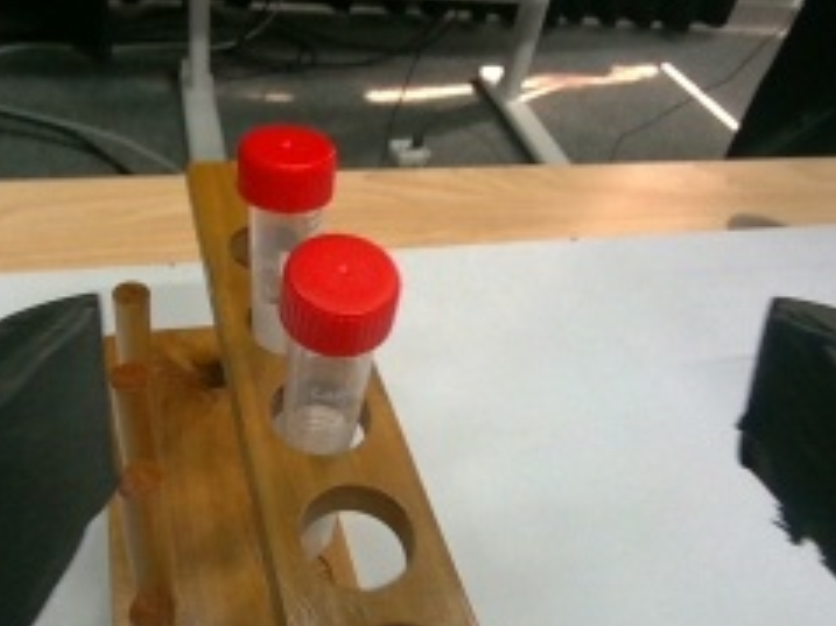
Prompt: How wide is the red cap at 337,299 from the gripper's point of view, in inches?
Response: About 0.8 in

